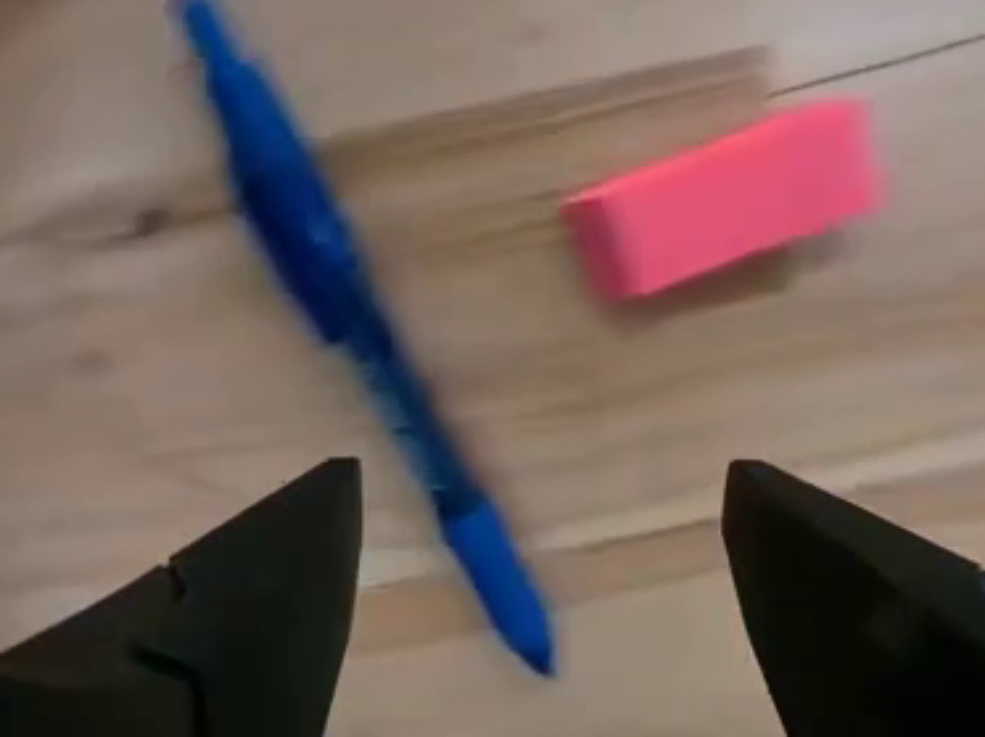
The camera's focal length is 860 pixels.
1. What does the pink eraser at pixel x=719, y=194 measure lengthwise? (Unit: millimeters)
56 mm
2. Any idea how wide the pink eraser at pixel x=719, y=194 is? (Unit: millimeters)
22 mm
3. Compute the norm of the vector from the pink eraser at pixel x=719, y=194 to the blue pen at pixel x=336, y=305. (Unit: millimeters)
73 mm
